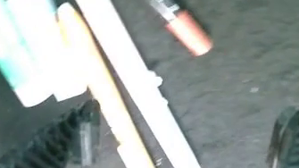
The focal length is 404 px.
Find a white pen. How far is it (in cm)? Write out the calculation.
Location: (135, 77)
Endpoints: (126, 88), (153, 72)
Apparent size = sqrt((153 - 126)^2 + (88 - 72)^2) = 31 px
Actual size ≈ 1.8 cm
Depth = focal length * actual size / apparent size = 404 * 1.8 / 31 = 23.5 cm
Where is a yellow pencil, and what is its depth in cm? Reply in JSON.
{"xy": [109, 110], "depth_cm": 23.1}
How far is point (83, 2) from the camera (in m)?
0.206
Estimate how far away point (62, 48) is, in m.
0.214
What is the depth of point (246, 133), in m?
0.243
